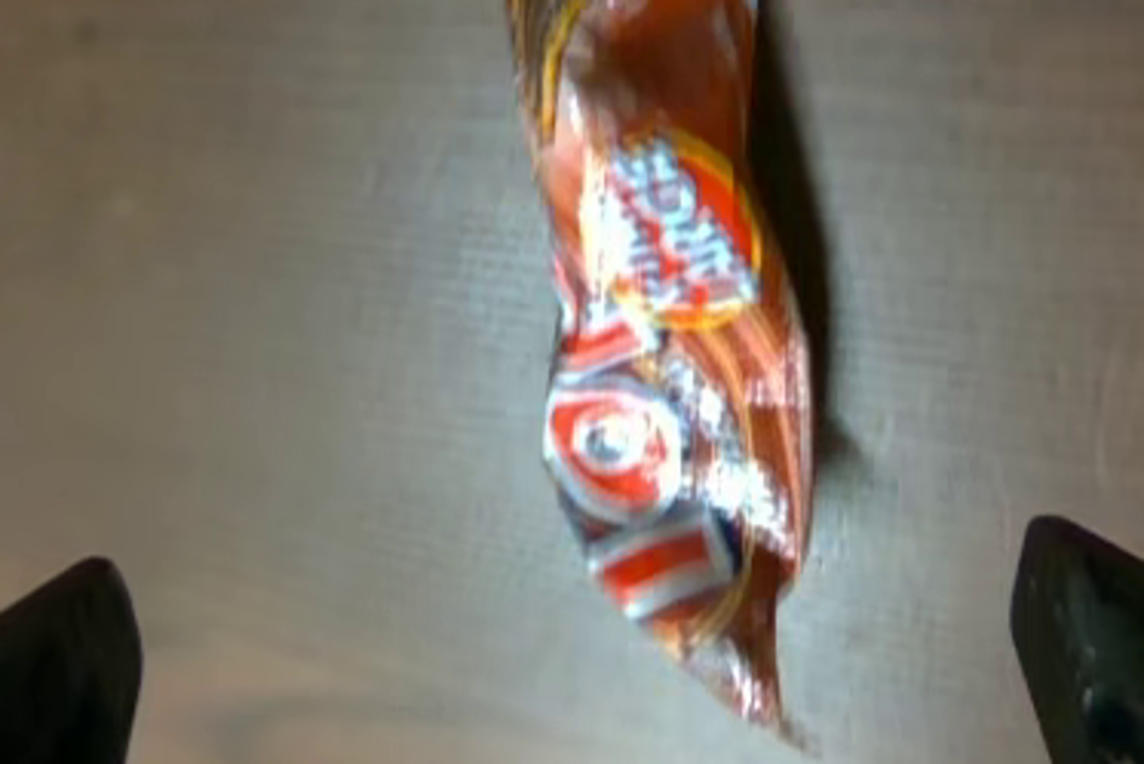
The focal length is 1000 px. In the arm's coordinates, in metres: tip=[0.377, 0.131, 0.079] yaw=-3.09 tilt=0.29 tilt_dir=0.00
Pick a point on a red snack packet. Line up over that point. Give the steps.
Red snack packet: at (682, 415)
Going straight down, the gripper lands at: (670, 332)
Offset right in the picture ≈ 0.002 m
Offset up in the picture ≈ -0.015 m
Picture right, in the arm's axes = (cos(yaw), sin(yaw)) = (cos(-3.09), sin(-3.09)) = (-0.999, -0.052)
Picture up, in the arm's axes = (-sin(yaw), cos(yaw)) = (0.052, -0.999)
Move = offset right × picture right + offset up × picture up = 0.002 × (-0.999, -0.052) + (-0.015) × (0.052, -0.999) = (-0.003, 0.015) m
Target = tip + move = (0.377, 0.131) + (-0.003, 0.015) = (0.374, 0.146) m
Distance to move = √((-0.003)² + 0.015²) = 0.015 m
Lined up before moving (within 0.02 m)? 0.015 < 0.02, so yes
